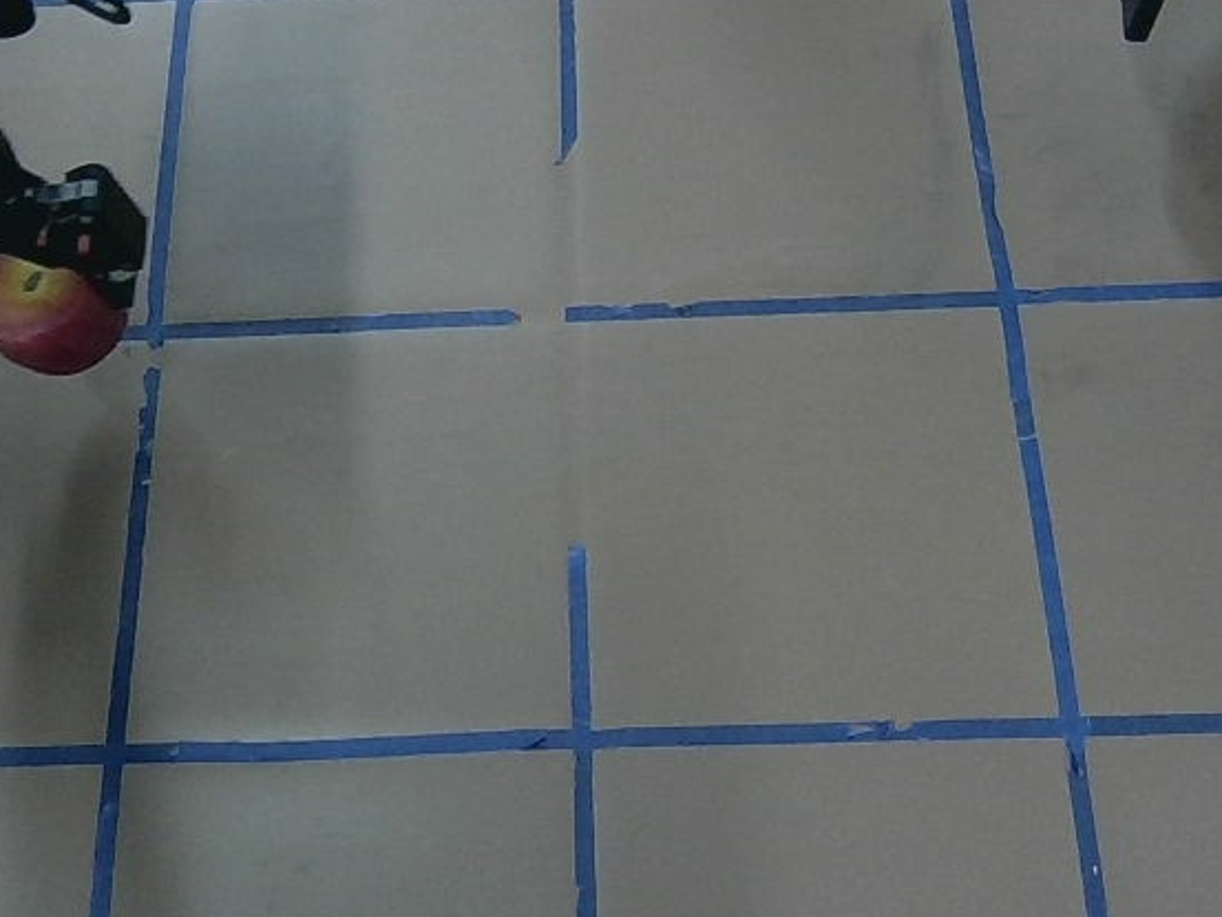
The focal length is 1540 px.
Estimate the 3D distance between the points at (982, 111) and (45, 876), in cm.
67.0
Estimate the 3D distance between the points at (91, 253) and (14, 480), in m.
0.185
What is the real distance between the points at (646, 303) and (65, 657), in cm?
37.2
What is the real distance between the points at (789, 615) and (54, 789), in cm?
38.9
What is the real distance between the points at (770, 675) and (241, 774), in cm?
27.5
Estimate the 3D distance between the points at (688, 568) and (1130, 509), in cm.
23.8
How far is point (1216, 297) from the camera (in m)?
0.864
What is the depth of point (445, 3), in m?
0.981
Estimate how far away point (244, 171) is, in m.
0.938
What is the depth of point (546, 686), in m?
0.796
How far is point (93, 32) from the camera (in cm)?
98.2
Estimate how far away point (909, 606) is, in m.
0.803
